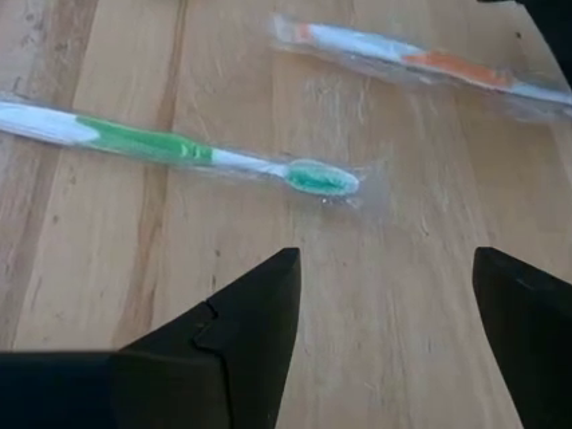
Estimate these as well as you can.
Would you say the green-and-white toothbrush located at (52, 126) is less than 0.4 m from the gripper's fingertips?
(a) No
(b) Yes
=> (b) Yes
